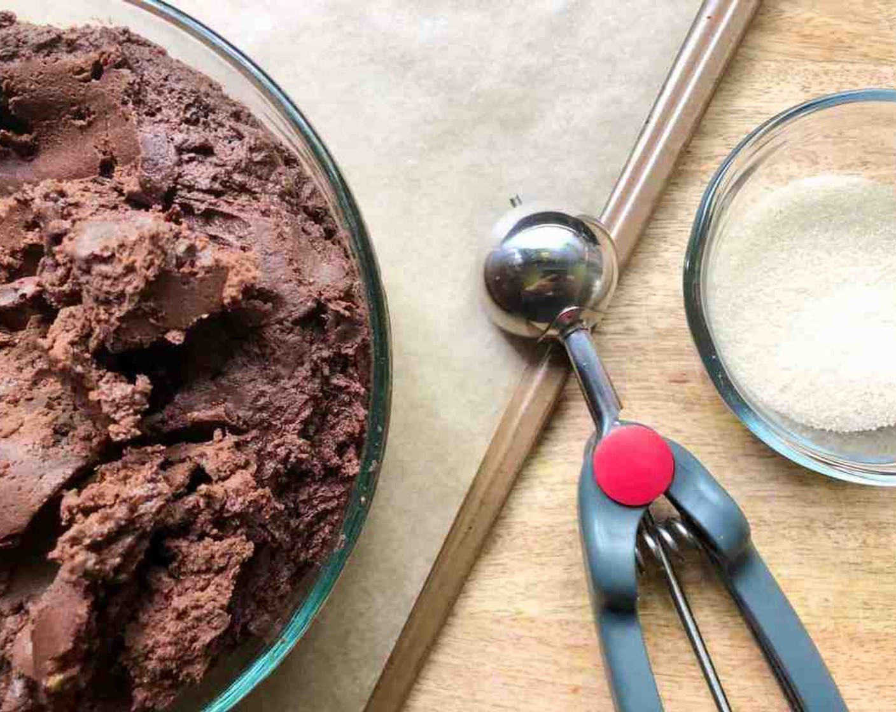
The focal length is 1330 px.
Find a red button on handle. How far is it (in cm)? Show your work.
Position in the image: (632, 465)
Opposite edges: (601, 440), (665, 491)
Size in pixels = √((665 − 601)² + (491 − 440)²) = 82 px
Physical size ≈ 2.4 cm
Distance from the camera = focal length × physical size / size in pixels = 1330 × 2.4 / 82 = 38.9 cm
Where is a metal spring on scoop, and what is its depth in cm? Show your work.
Position in the image: (669, 538)
Opposite edges: (634, 552), (692, 531)
Size in pixels = √((692 − 634)² + (552 − 531)²) = 62 px
Physical size ≈ 1.8 cm
Distance from the camera = focal length × physical size / size in pixels = 1330 × 1.8 / 62 = 38.6 cm
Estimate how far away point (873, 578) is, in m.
0.408
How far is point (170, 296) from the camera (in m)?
0.313
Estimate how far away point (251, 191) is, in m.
0.341
